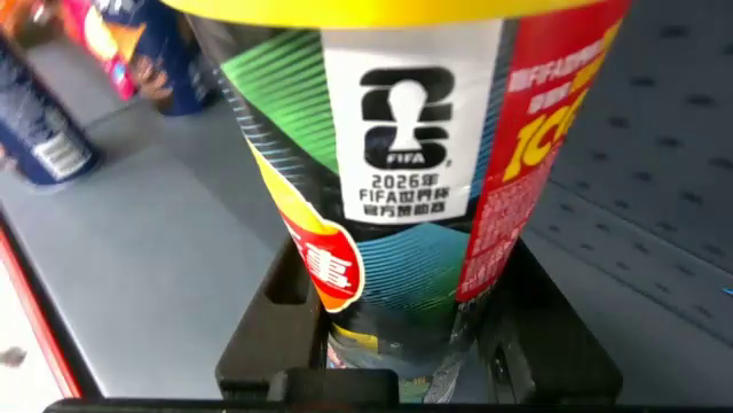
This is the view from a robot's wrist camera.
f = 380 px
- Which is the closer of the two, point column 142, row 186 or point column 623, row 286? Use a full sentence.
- Comparing point column 142, row 186 with point column 623, row 286, the nearer to the camera is point column 623, row 286.
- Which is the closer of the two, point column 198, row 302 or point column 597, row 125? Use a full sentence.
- Comparing point column 198, row 302 with point column 597, row 125, the nearer to the camera is point column 597, row 125.
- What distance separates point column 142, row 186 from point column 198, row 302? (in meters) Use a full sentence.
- As the crow flies, point column 142, row 186 to point column 198, row 302 is 0.144 meters.
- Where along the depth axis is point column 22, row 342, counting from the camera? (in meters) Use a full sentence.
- Point column 22, row 342 appears at a camera distance of 0.259 meters.
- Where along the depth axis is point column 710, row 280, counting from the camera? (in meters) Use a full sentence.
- The camera sees point column 710, row 280 at a depth of 0.227 meters.
